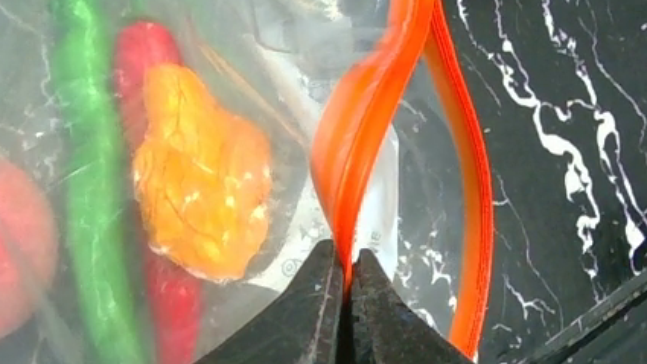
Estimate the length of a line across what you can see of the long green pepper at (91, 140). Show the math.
True span: about 2.2 cm
Edges: (71, 142), (122, 137)
Span in pixels = sqrt((122 - 71)^2 + (142 - 137)^2) = 51 px
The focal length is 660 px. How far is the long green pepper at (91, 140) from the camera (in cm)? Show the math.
Depth = focal length * true span / span in pixels = 660 * 2.2 / 51 = 28.5 cm
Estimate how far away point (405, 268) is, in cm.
36.7
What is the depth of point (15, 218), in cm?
26.5
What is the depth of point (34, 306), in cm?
26.1
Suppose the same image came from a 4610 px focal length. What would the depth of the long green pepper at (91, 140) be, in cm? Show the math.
Depth = focal length * true span / span in pixels = 4610 * 2.2 / 51 = 198.9 cm
